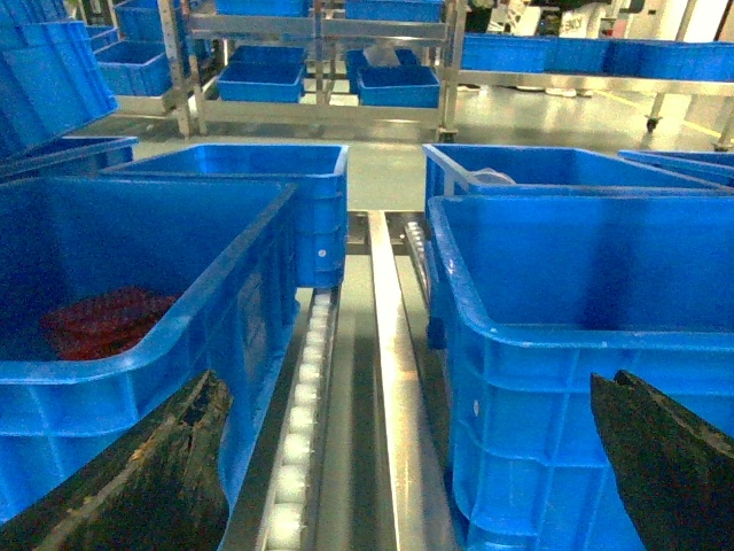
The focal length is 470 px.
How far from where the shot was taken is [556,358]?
0.219m

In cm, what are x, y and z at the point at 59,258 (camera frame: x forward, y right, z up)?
(58.8, -40.9, 3.4)

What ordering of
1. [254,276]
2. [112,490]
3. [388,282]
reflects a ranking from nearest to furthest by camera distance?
[112,490], [254,276], [388,282]

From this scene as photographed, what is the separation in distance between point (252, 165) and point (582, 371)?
0.901 m

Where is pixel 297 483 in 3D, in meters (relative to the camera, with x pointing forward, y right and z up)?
(0.356, -0.063, -0.153)

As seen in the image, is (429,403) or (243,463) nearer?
(243,463)

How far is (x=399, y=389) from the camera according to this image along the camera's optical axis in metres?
0.464

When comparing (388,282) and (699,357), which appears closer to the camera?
(699,357)

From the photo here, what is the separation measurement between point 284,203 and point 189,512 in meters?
0.415

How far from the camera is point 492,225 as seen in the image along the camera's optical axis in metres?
0.516

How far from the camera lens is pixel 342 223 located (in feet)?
2.178

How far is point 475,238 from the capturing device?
1.709 feet

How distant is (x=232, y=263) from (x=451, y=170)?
18.12 inches

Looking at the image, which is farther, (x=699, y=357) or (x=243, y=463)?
(x=243, y=463)

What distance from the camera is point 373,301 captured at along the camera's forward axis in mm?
675

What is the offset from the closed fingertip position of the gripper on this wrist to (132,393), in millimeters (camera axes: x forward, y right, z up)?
(90, -110, -22)

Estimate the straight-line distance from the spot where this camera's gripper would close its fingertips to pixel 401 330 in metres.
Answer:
0.470

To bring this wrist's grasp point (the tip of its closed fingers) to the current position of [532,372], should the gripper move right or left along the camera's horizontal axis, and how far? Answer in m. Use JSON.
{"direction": "right", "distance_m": 0.066}

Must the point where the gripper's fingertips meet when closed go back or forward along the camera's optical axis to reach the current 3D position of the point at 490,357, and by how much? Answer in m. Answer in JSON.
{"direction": "forward", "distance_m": 0.126}

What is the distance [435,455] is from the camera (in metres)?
0.382

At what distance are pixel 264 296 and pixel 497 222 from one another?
26.5cm

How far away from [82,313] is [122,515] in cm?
53.0

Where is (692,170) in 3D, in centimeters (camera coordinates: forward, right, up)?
(79.4, 54.0, 19.9)

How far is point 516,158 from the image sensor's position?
0.984 meters

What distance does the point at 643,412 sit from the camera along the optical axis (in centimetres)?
8.7

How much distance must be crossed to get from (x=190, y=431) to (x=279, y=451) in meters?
0.322

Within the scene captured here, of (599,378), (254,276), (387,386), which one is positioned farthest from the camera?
(387,386)
